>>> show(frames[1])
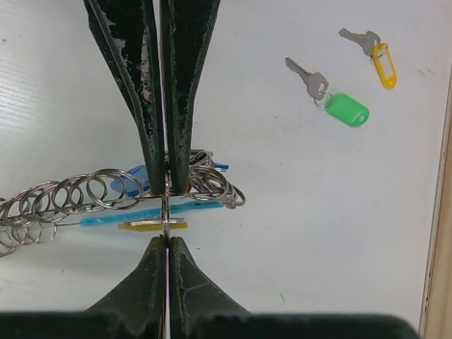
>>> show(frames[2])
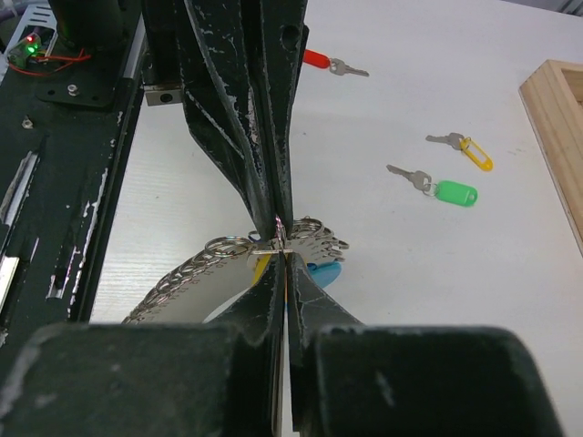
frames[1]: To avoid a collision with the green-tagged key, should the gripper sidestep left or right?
left
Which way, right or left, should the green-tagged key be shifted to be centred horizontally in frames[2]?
left
